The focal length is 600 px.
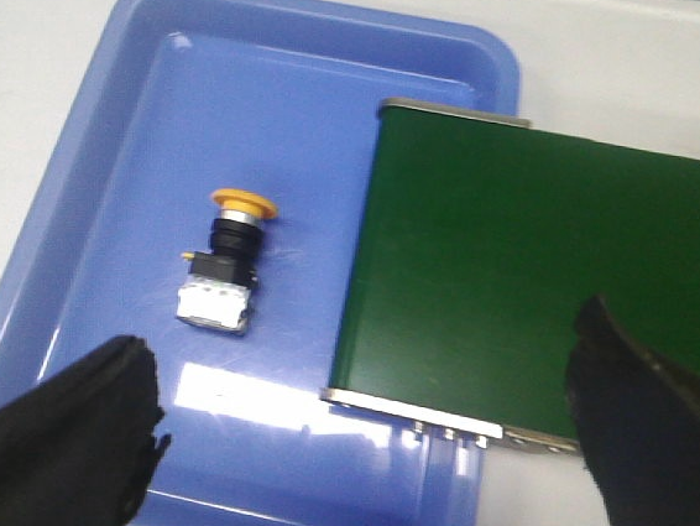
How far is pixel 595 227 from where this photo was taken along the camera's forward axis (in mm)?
297

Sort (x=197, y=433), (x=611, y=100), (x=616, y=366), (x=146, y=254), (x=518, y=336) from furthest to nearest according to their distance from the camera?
(x=611, y=100) → (x=146, y=254) → (x=197, y=433) → (x=518, y=336) → (x=616, y=366)

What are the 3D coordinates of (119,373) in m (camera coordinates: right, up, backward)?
(-0.032, -0.015, -0.087)

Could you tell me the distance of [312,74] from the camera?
39.6 centimetres

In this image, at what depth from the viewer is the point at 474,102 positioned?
0.389 m

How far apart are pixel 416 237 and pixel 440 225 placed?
0.014 meters

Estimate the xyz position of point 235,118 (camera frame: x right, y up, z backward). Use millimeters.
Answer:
(-74, 93, -388)

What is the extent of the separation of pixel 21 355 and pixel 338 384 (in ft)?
0.575

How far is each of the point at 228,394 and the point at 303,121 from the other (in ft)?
0.566

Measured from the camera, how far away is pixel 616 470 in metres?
0.088

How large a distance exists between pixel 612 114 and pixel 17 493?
1.317 ft

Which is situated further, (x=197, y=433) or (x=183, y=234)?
(x=183, y=234)

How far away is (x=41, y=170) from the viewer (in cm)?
37.7

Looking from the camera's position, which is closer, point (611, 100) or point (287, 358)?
point (287, 358)

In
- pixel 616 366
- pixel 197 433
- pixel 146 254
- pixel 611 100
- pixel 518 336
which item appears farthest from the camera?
pixel 611 100

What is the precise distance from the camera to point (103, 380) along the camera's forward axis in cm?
8.4

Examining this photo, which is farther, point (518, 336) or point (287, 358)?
point (287, 358)

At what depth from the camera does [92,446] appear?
8.1 cm

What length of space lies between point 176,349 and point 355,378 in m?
0.122

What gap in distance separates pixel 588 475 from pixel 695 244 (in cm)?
13.0

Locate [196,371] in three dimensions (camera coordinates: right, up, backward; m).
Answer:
(-0.084, -0.060, -0.340)

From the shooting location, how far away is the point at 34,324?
0.334m

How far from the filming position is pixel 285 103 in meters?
0.390
